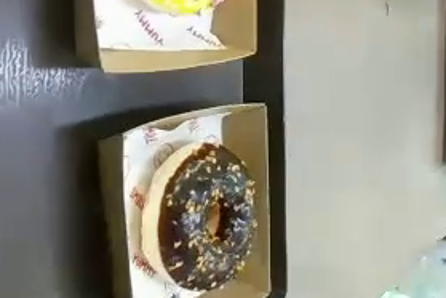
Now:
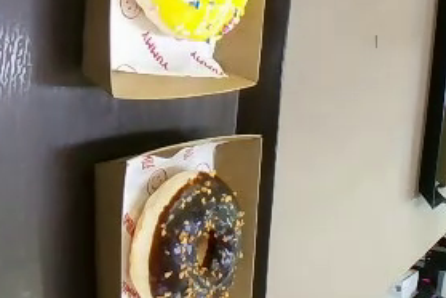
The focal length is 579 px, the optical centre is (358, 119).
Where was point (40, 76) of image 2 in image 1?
[35, 59]
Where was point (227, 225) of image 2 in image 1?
[237, 193]
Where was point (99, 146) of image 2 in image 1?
[100, 122]
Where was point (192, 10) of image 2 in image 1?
out of view
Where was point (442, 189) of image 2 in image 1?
out of view
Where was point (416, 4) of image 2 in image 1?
out of view
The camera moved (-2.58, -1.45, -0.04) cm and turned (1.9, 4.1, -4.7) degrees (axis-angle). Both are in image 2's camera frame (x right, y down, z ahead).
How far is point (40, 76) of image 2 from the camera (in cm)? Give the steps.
In image 1: (35, 59)
Lens distortion: too large to triangulate
Depth by eye ≈ 25.5 cm
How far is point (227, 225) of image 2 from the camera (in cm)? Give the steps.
In image 1: (237, 193)
Lens distortion: small
Corrected for the turn = (237, 193) rotated by (-1.9, -4.1, 4.7) degrees = (186, 202)
Shift in x = 186 - 227 = -41 px
Pixels from centre = 186 - 358 = -172 px
Depth = (focal length * move right - pixels from centre * move ahead) / shift = (579 * (-2.58) - (-172) * (-0.04)) / (-41) = (-1493.82 - 6.88) / (-41) = -1500.7 / (-41) = 36.6 cm
